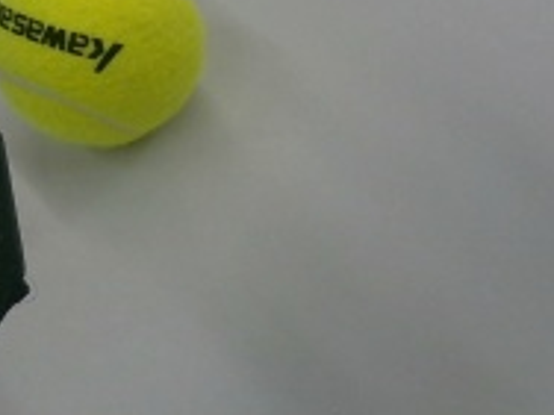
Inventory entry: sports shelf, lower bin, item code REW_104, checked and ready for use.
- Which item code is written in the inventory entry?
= The item code is REW_104.
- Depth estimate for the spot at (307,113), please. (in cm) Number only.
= 22.8
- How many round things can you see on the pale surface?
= There is one round thing on the surface.
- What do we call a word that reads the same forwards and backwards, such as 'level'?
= It is called a palindrome.
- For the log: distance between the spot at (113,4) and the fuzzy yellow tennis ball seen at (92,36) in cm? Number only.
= 1.1
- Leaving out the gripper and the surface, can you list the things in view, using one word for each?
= Ball
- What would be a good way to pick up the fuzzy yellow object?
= Grip it gently around the middle.
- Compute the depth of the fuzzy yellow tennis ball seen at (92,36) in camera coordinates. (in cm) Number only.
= 17.3
